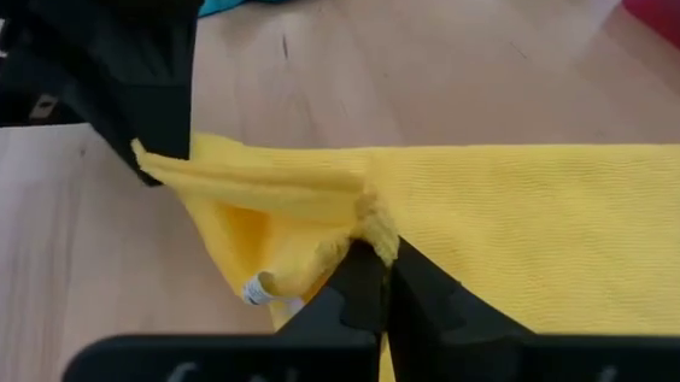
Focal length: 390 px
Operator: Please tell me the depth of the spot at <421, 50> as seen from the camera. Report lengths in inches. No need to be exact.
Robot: 11 inches.
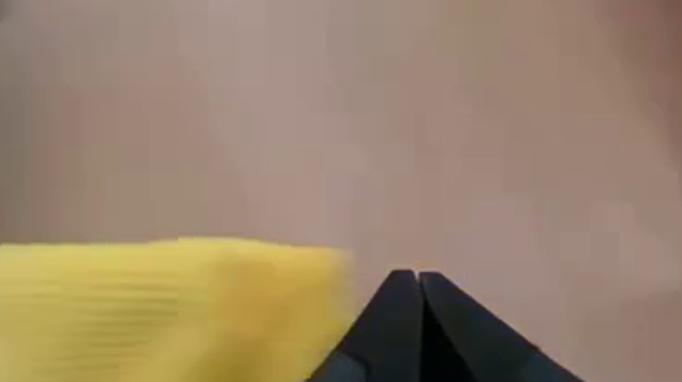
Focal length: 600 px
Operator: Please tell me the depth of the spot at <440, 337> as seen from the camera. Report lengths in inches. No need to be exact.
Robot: 3 inches.
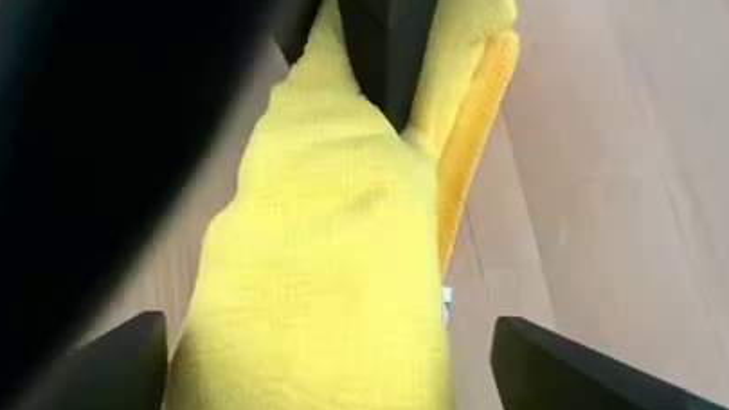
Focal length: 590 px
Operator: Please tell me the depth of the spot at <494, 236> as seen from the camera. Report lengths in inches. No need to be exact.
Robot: 6 inches.
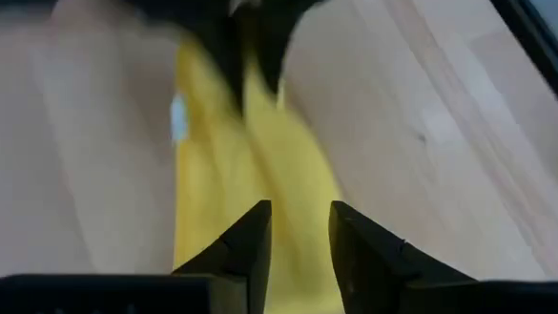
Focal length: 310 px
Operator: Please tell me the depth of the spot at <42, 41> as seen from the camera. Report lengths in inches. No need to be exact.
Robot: 7 inches.
